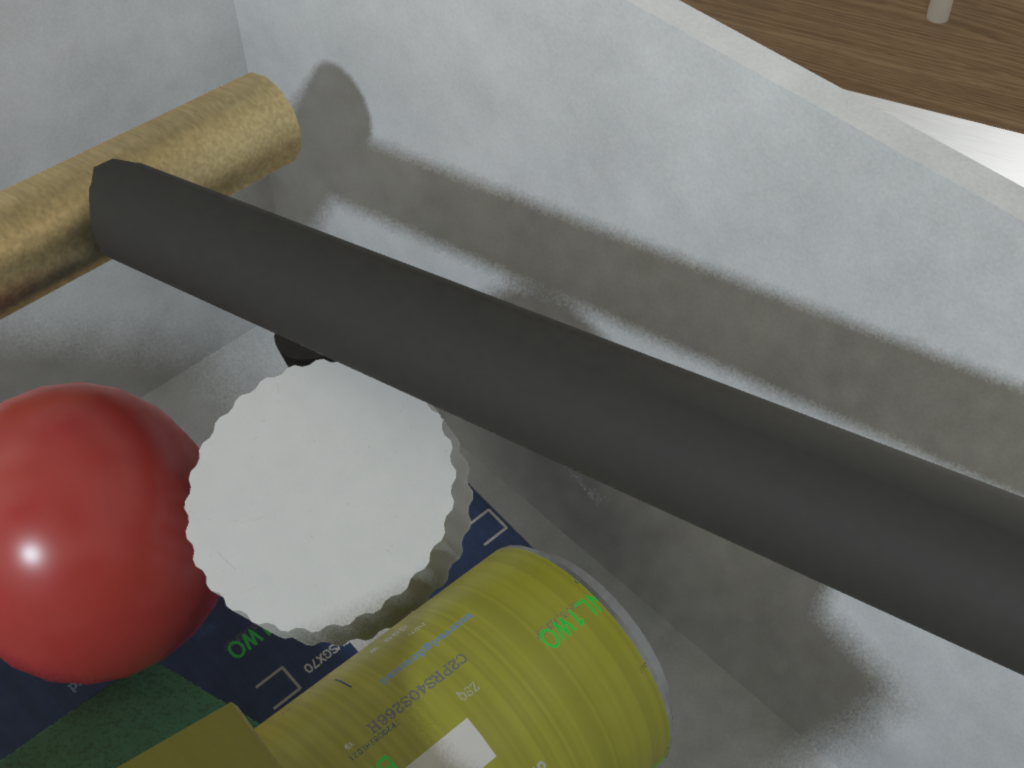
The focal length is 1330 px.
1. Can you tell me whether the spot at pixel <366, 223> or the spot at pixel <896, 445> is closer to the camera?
The spot at pixel <896, 445>.
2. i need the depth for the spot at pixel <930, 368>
10.9 inches.
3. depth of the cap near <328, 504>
10.9 inches.
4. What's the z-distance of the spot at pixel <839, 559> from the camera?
8.1 inches.
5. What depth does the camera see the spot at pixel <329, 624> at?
10.5 inches.
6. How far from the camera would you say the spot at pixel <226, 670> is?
13.6 inches.
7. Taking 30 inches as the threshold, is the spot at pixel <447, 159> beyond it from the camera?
Nope.
